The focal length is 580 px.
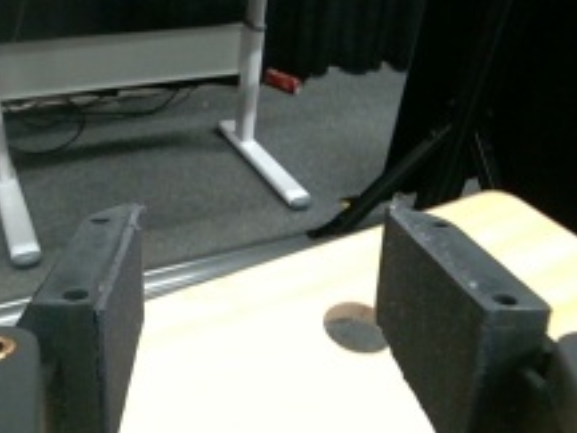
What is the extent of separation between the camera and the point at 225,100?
6.875ft

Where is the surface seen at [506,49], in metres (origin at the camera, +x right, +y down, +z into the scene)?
(0.472, -0.368, 1.353)

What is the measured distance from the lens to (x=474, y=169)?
4.940 feet

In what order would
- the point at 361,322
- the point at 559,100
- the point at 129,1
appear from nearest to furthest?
the point at 361,322 < the point at 559,100 < the point at 129,1

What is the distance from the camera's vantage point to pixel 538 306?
0.077 metres

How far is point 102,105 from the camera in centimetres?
194.6

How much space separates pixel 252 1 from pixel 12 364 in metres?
1.654

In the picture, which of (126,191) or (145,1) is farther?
(145,1)

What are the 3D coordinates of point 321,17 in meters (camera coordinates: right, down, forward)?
(0.119, -0.752, 2.225)

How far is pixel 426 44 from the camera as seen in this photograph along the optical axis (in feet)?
4.647

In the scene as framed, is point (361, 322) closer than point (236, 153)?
Yes

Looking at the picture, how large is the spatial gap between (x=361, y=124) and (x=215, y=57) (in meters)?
0.650

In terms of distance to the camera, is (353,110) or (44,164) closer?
(44,164)

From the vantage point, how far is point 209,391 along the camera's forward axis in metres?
0.356

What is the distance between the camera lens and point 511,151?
147.5 cm

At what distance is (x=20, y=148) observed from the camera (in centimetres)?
166.0

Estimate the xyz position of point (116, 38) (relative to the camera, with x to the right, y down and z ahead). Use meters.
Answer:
(-0.460, -0.476, 1.497)

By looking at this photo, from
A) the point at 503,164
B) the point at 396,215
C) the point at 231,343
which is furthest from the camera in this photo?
the point at 503,164

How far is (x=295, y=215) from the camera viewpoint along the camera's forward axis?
1597 millimetres

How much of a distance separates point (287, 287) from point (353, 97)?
1.930 metres

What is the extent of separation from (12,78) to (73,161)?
0.320 meters

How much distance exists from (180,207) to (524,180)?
33.52 inches
